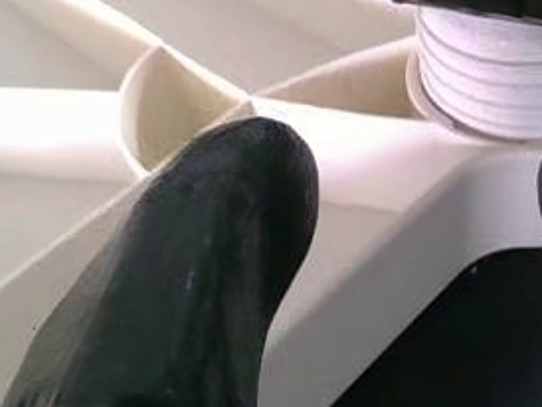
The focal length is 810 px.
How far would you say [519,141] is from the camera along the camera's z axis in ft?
0.39

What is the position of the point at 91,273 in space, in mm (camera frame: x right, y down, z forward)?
(-15, 6, 71)

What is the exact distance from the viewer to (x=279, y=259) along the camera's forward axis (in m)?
0.09

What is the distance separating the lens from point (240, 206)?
7.7cm

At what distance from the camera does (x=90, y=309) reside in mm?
66

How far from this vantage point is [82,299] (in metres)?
0.07

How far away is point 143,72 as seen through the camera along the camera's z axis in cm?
14.2

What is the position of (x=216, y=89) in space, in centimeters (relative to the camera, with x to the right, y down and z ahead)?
(-0.9, -2.0, 14.0)

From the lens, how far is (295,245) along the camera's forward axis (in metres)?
0.10

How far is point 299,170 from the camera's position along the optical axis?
0.319 ft

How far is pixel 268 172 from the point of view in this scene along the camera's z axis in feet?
0.28

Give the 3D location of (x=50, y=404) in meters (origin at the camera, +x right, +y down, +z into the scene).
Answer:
(-0.015, 0.014, 0.061)
